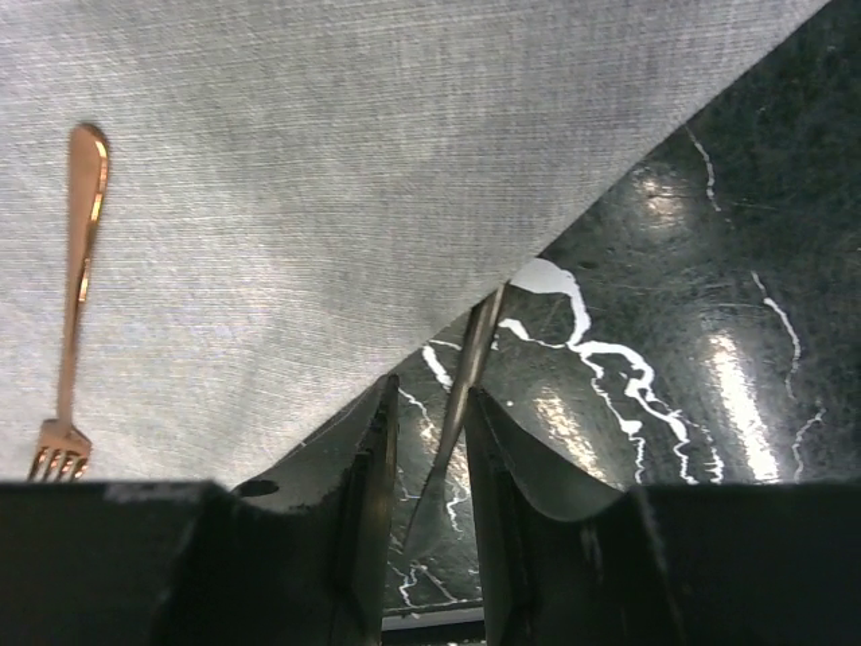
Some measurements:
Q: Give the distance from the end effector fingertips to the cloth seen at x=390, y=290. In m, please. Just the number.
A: 0.035
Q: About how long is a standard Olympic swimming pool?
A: A standard Olympic swimming pool is 50 metres long.
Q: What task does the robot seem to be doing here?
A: It seems to be reaching for a dark, thin utensil on the marble-patterned surface.
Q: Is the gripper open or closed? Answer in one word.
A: Open
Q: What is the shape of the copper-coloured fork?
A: It is long and thin, with a rounded handle end and prongs at the other end.
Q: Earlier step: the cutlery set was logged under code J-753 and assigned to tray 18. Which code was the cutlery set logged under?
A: The cutlery set was logged under code J-753.
